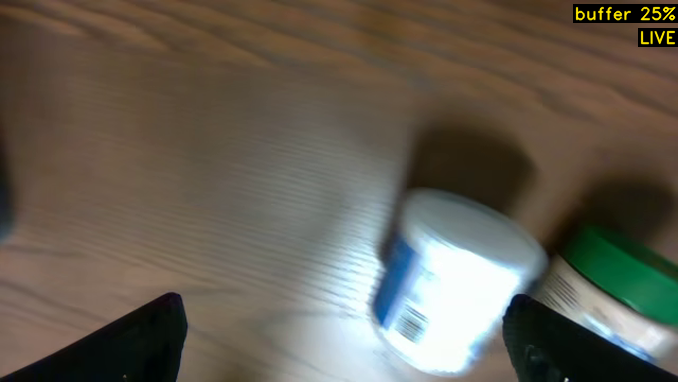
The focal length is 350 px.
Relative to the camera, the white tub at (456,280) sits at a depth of 7.1 inches.
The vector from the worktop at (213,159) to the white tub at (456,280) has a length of 7.2 inches.
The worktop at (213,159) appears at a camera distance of 9.9 inches.
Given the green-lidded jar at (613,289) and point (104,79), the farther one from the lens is point (104,79).
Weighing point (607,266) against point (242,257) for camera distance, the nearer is point (607,266).
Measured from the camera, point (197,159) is 10.0 inches away.
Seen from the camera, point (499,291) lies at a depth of 6.9 inches.
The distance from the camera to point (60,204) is 11.2 inches.
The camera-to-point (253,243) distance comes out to 10.7 inches.
